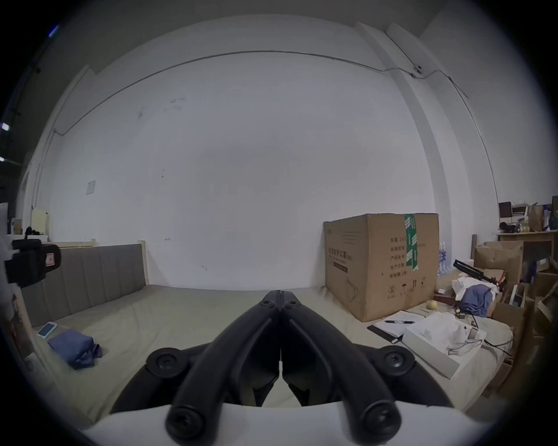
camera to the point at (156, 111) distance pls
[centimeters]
121.7 cm
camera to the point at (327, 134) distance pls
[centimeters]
127.2 cm
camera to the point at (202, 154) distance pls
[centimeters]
121.5 cm
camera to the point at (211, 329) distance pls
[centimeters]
58.6 cm
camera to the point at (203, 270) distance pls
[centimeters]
116.3 cm
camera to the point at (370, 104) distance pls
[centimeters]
131.9 cm
